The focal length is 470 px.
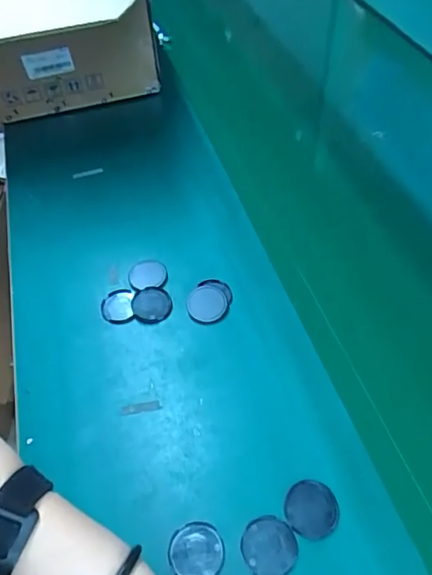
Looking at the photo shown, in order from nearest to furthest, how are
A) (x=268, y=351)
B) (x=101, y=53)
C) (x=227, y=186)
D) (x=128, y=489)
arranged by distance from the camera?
(x=128, y=489) → (x=268, y=351) → (x=227, y=186) → (x=101, y=53)

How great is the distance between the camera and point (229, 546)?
43.7 cm

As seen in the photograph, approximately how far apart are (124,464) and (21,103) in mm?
697

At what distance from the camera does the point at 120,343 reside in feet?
1.903

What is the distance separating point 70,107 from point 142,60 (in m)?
0.167

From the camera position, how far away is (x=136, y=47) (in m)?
0.880

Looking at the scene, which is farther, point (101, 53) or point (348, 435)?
point (101, 53)

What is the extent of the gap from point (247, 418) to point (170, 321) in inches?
6.12

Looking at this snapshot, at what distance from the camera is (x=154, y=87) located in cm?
93.9

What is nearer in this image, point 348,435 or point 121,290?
point 348,435

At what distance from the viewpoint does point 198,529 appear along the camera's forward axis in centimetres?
44.6

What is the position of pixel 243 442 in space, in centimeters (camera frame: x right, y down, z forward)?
(2.9, 16.7, 51.0)

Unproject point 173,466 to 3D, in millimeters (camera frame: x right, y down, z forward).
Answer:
(-44, 184, 485)

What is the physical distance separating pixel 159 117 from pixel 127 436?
0.643 m

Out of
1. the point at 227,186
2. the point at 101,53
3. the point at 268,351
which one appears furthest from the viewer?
the point at 101,53

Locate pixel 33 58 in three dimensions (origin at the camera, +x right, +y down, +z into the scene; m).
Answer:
(-0.313, -0.393, 0.810)

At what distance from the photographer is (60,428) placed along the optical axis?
51.9 centimetres

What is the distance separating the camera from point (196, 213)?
758 millimetres

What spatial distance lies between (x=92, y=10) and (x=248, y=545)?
84.7 centimetres

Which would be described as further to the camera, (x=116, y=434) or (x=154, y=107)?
(x=154, y=107)

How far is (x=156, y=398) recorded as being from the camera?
0.533m

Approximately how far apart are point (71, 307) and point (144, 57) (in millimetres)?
536

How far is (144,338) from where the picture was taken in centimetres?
58.5
